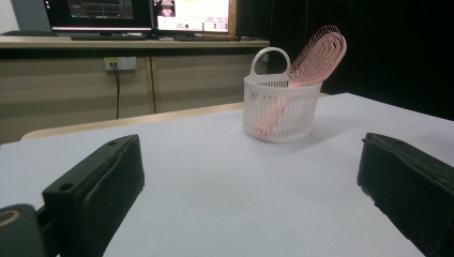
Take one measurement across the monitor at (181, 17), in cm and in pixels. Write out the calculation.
Actual size ≈ 58.7 cm
Edges: (153, 17), (228, 17)
Apparent size = 228 - 153 = 75 px
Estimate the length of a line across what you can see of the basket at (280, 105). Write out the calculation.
Actual size ≈ 11.7 cm
Edges: (244, 88), (315, 104)
Apparent size = √((315 - 244)² + (104 - 88)²) = 73 px
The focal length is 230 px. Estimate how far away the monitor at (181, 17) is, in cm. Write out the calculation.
Distance from the camera = focal length × actual size / apparent size = 230 × 58.7 / 75 = 180.0 cm
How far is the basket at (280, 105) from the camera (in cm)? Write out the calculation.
Distance from the camera = focal length × actual size / apparent size = 230 × 11.7 / 73 = 36.9 cm
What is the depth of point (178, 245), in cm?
19.9
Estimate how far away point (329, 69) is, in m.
0.351
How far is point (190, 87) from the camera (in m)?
1.586
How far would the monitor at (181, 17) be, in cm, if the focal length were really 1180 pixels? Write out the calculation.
Distance from the camera = focal length × actual size / apparent size = 1180 × 58.7 / 75 = 923.5 cm
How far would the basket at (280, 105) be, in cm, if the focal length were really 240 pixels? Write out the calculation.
Distance from the camera = focal length × actual size / apparent size = 240 × 11.7 / 73 = 38.5 cm
